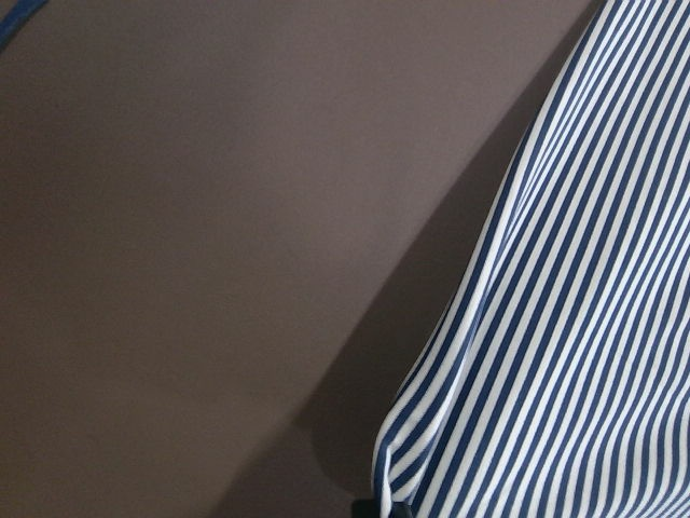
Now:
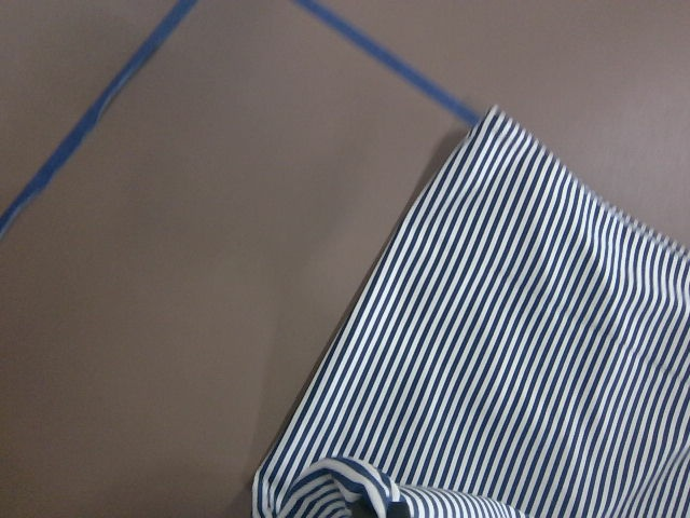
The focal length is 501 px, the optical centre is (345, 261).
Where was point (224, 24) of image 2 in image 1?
out of view
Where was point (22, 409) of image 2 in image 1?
out of view
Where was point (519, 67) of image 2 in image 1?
out of view
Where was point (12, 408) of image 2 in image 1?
out of view
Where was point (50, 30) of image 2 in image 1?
out of view
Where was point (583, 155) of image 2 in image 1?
out of view
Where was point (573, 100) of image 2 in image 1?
out of view
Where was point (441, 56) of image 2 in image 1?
out of view
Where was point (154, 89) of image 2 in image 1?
out of view
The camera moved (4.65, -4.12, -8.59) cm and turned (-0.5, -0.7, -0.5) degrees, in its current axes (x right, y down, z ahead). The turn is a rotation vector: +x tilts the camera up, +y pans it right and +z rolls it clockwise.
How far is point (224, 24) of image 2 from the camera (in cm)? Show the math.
In image 1: out of view, so can't triangulate
Estimated depth ~ 32.0 cm
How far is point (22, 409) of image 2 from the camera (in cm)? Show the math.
In image 1: out of view, so can't triangulate
Estimated depth ~ 28.5 cm
